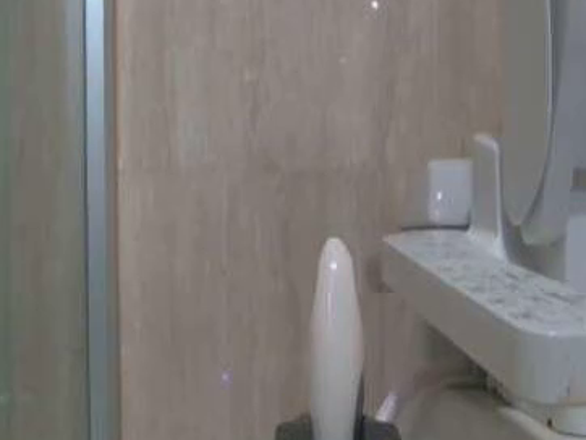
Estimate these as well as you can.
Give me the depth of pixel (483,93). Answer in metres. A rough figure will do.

0.75 metres, roughly.

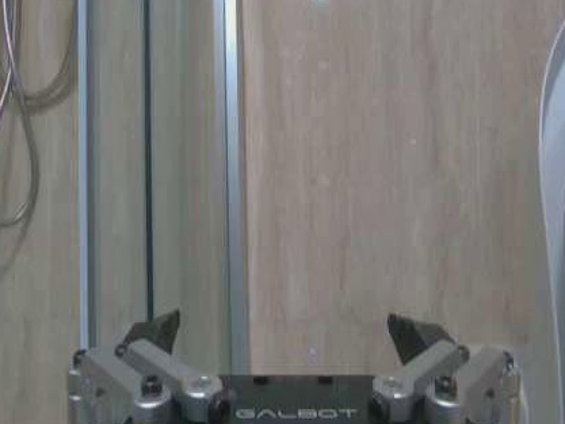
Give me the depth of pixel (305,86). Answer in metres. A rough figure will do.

0.75 metres, roughly.

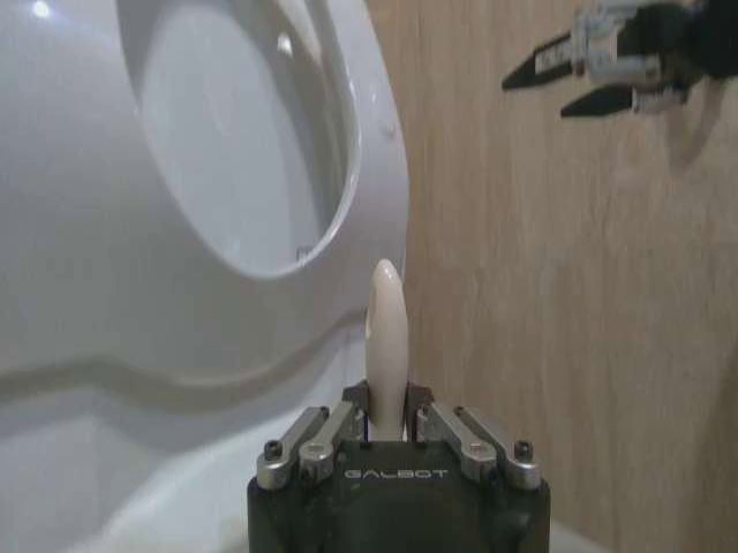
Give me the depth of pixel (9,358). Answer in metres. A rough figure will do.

0.20 metres, roughly.

